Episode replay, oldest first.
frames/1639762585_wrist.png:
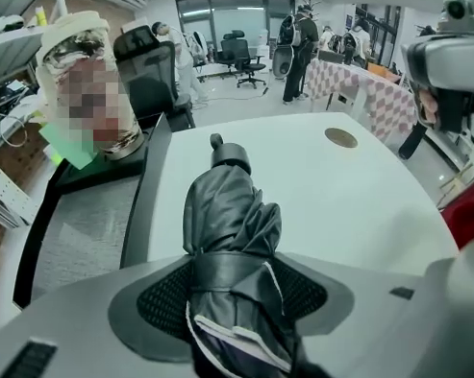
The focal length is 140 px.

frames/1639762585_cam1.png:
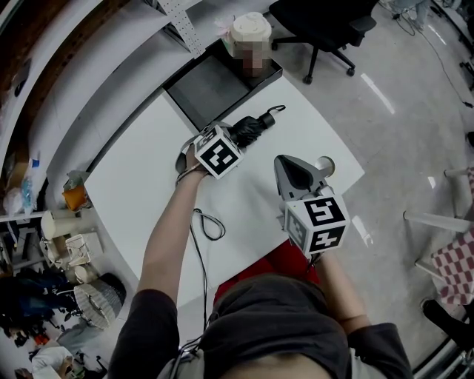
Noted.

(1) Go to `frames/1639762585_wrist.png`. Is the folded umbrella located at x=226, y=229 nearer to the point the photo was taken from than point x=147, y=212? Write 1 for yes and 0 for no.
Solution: 1
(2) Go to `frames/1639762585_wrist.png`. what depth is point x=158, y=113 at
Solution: Point x=158, y=113 lies at roughly 203 mm from the camera.
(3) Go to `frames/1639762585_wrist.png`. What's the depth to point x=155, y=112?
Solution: The depth of point x=155, y=112 is 947 mm.
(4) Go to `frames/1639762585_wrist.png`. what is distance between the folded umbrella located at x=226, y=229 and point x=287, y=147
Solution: distance from the folded umbrella located at x=226, y=229 to point x=287, y=147 is roughly 155 mm
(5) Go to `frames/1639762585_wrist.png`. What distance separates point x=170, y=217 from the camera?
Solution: Looking through the camera, point x=170, y=217 is about 137 mm away.
